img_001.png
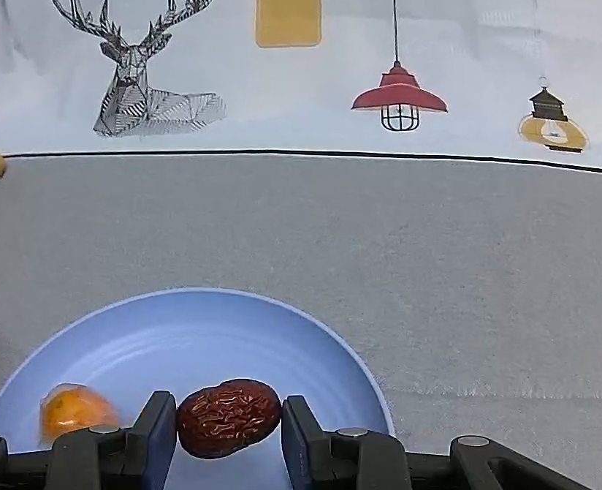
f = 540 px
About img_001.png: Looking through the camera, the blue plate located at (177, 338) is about 28.5 centimetres away.
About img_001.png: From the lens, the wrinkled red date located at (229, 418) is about 13.6 centimetres away.
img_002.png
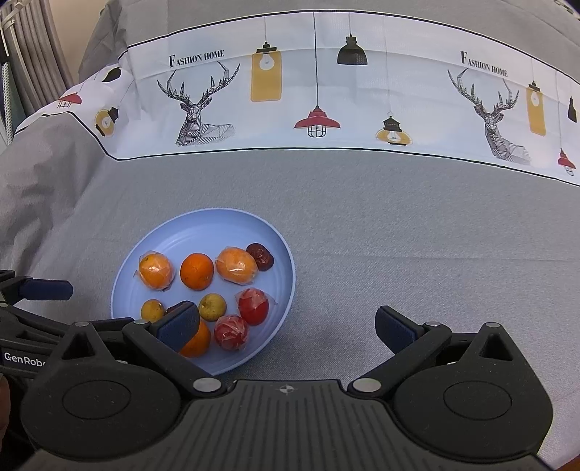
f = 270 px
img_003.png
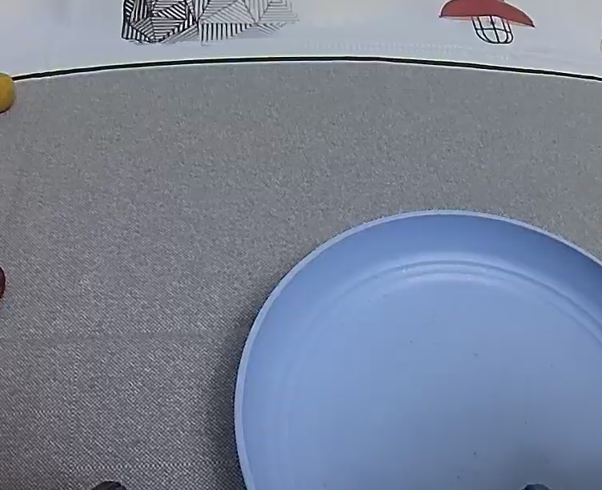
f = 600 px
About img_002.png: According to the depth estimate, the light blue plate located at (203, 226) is 31.2 centimetres from the camera.
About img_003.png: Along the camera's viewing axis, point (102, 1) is 40.7 centimetres out.
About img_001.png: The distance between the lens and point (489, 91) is 44.6 centimetres.
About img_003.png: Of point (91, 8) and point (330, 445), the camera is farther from point (91, 8).
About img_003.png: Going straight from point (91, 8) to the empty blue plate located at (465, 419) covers 37.9 centimetres.
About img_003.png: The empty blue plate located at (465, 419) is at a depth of 22.1 centimetres.
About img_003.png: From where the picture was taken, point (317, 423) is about 21.5 centimetres away.
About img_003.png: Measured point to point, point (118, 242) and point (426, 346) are 15.0 centimetres apart.
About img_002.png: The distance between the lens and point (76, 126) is 36.2 centimetres.
